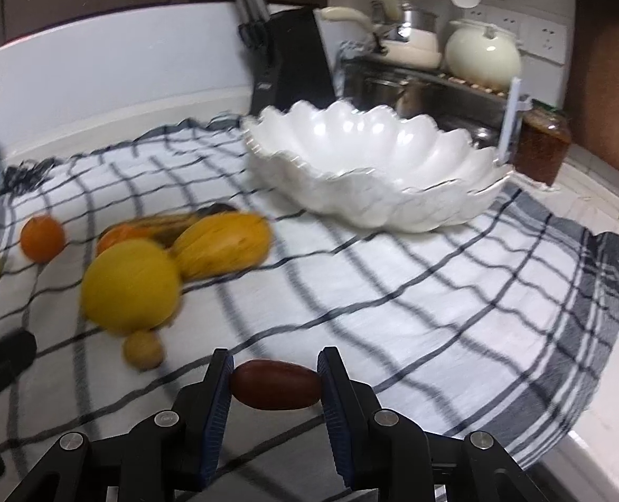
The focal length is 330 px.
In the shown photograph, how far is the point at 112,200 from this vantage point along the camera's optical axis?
0.317 metres

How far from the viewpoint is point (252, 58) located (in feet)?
1.934

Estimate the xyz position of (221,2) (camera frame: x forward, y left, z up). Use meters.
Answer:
(0.482, 0.154, 0.489)

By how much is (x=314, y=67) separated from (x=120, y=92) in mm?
364

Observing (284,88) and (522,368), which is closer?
(522,368)

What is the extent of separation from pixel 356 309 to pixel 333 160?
251mm

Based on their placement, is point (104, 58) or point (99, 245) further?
point (104, 58)

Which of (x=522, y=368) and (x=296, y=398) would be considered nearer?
(x=296, y=398)

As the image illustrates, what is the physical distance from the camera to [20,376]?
0.133 metres

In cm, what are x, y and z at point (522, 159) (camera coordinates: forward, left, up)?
(48.0, -38.7, 16.8)

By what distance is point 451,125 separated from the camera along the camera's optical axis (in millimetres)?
555

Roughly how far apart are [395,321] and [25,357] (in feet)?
0.680

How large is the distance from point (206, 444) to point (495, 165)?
0.372m

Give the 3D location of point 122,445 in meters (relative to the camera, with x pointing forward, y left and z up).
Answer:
(0.058, 0.044, -0.047)

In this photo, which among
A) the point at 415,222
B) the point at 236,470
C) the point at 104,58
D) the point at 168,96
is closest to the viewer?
the point at 236,470

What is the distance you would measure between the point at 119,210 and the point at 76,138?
298mm

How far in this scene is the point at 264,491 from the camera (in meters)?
0.125

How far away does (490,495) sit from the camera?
0.141 ft

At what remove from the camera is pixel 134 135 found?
509 mm

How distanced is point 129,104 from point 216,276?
47.4 cm

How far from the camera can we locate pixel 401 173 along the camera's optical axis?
400mm

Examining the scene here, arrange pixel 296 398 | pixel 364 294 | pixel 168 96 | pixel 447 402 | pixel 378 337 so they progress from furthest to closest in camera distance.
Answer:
pixel 168 96, pixel 364 294, pixel 378 337, pixel 447 402, pixel 296 398

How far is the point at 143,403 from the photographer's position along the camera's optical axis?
14.1 cm
